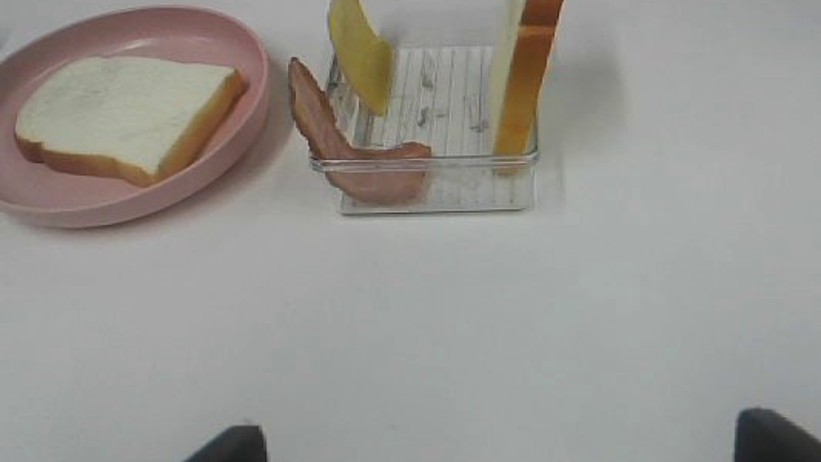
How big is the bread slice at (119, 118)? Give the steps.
Real span ≈ 13.0 cm
Edges: (22, 108), (215, 129)
Apparent span = √((215 - 22)² + (129 - 108)²) = 194 px
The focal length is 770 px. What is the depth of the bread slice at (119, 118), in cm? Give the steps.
Depth = focal length · real span / apparent span = 770 · 13.0 / 194 = 51.6 cm
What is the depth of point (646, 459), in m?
0.365
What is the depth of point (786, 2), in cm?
59.3
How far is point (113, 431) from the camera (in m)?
0.391
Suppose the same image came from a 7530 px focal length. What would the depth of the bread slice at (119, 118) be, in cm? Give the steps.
Depth = focal length · real span / apparent span = 7530 · 13.0 / 194 = 504.6 cm
